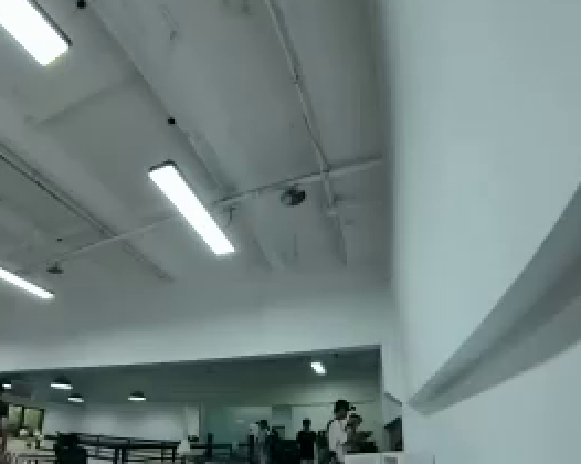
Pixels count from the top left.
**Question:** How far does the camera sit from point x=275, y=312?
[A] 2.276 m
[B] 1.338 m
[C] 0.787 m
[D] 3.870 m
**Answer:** D

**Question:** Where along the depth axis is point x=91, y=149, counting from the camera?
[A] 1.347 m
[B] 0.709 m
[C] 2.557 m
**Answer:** C

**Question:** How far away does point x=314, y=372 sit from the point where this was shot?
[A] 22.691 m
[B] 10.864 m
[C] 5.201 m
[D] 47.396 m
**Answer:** C

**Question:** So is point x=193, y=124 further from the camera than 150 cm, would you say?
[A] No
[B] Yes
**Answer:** B

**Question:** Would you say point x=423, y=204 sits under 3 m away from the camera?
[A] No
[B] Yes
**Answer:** B

